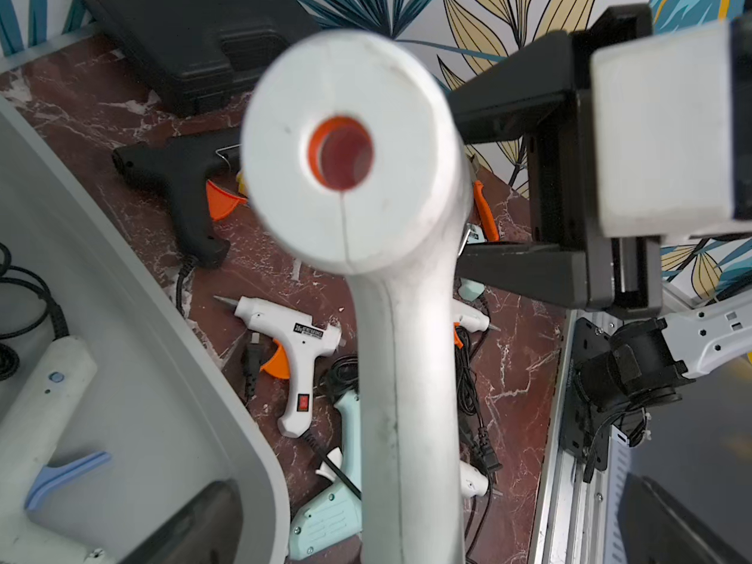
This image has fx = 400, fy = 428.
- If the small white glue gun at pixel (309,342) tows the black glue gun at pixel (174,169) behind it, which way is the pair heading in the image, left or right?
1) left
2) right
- 2)
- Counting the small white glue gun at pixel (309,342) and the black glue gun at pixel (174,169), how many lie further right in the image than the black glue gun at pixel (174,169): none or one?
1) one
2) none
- 1)
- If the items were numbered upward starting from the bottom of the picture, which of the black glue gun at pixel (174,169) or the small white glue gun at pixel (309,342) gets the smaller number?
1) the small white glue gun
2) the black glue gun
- 1)
